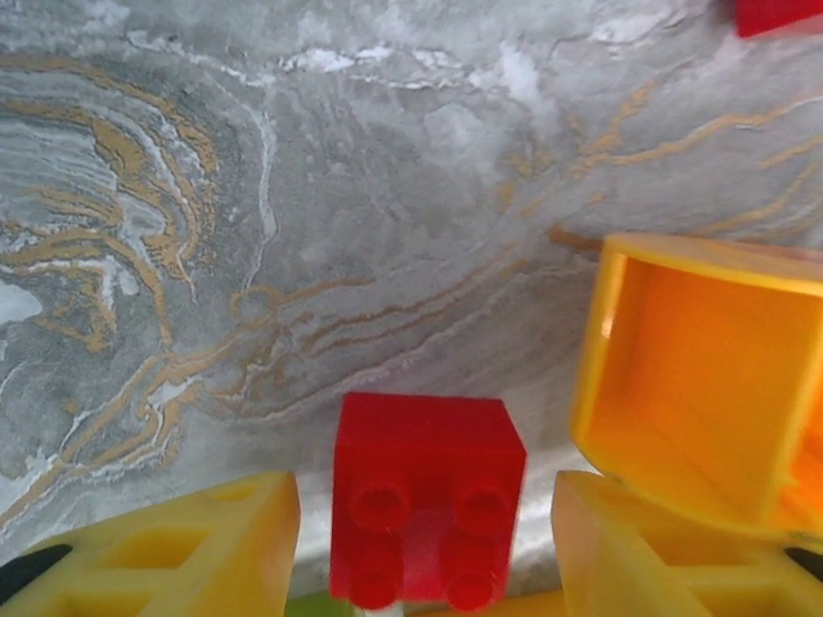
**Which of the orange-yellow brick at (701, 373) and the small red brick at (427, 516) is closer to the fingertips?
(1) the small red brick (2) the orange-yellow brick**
1

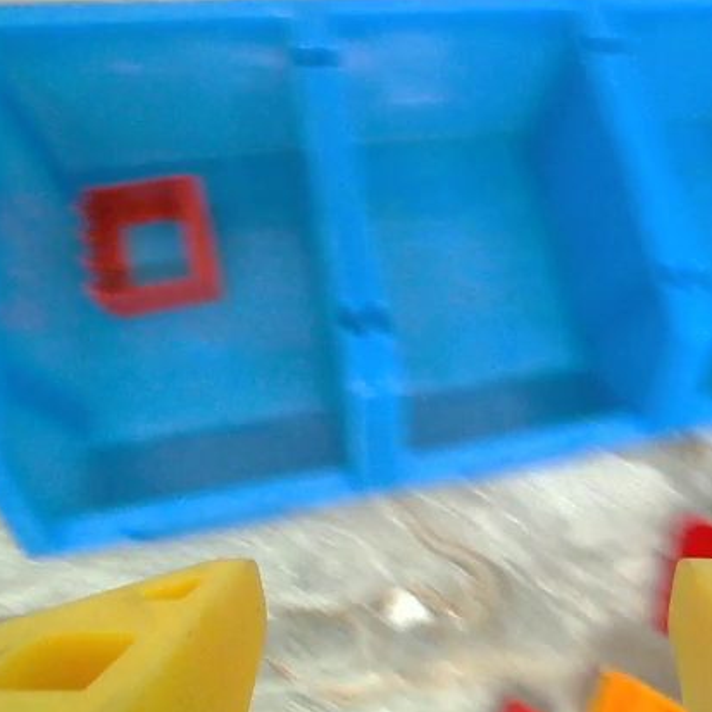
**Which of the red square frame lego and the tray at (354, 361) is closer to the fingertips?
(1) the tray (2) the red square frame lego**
1

